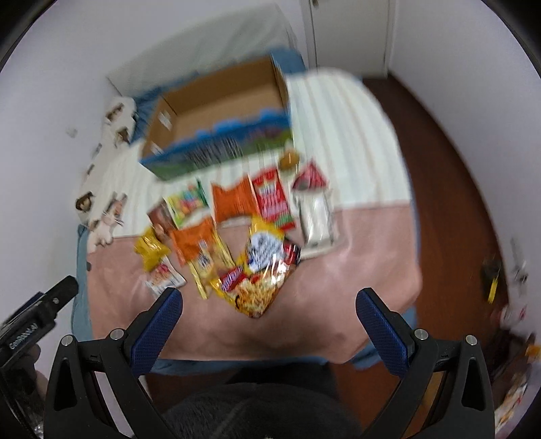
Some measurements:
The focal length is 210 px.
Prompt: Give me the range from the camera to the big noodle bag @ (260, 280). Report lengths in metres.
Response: 0.328 metres

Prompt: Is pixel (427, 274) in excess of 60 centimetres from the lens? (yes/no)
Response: yes

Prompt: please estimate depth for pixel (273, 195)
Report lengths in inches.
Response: 14.8 inches

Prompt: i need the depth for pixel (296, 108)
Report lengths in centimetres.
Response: 41.2 centimetres

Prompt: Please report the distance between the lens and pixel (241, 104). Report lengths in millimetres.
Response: 464 millimetres

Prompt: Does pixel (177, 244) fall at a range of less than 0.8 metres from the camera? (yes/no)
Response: yes

